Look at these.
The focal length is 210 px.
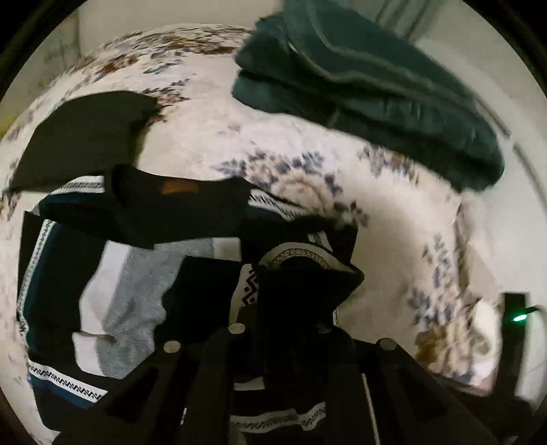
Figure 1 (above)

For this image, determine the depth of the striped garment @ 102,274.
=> 17.4 cm
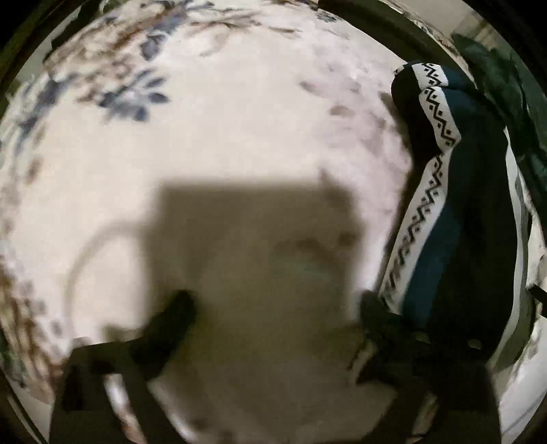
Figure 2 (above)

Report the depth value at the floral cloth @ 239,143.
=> 12.0 cm
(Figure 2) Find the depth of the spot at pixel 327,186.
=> 12.4 cm
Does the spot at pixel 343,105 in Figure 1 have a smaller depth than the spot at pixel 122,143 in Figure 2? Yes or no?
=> No
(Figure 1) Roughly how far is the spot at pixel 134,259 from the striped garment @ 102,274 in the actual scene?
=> 4.7 cm
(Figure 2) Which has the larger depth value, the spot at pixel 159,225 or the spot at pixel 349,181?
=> The spot at pixel 349,181
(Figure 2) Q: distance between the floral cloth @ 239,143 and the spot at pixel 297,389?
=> 15.3 cm
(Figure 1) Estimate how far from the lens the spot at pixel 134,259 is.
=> 19.4 cm
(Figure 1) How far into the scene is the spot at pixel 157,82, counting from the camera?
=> 33.0 cm
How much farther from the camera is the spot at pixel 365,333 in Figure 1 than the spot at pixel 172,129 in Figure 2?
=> 11.8 cm
